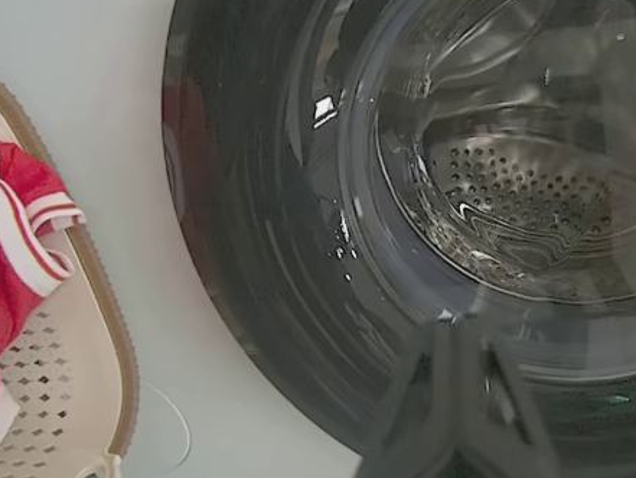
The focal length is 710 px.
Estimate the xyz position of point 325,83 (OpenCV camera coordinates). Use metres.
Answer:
(0.004, -0.087, 0.405)

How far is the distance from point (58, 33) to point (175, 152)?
9.5 centimetres

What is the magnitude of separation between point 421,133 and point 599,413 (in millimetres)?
212

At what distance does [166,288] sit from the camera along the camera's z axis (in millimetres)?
493

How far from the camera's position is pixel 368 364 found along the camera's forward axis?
1.458 feet

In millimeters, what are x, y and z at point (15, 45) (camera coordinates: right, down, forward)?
(-165, -107, 429)

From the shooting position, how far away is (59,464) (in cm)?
45.4

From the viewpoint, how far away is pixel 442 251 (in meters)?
0.459

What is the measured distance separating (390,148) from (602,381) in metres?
0.202

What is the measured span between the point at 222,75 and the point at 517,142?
6.94 inches

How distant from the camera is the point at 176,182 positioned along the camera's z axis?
0.409m

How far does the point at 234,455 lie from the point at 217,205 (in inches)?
8.66

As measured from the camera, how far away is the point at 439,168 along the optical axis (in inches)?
17.31

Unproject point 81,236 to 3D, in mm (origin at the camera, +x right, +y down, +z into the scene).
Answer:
(-133, -2, 445)

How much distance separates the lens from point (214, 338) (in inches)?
19.71

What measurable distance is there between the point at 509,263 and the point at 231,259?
0.176 m

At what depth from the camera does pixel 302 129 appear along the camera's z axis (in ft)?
1.350

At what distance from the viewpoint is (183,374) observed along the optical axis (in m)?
0.520
